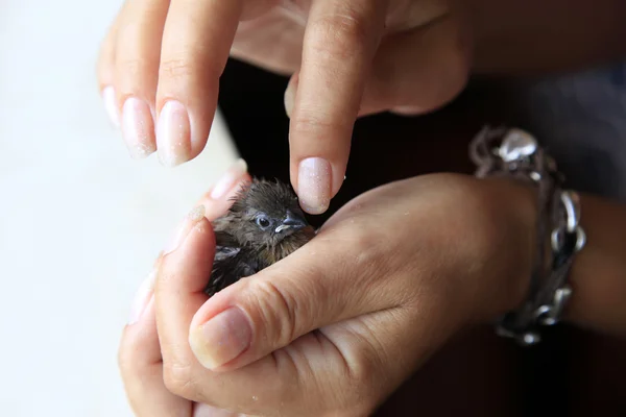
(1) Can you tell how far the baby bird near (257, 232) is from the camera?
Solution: 0.324 metres
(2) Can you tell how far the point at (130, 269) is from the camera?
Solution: 0.361 metres
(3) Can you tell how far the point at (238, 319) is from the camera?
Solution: 0.274 metres
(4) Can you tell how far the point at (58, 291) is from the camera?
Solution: 0.366 metres
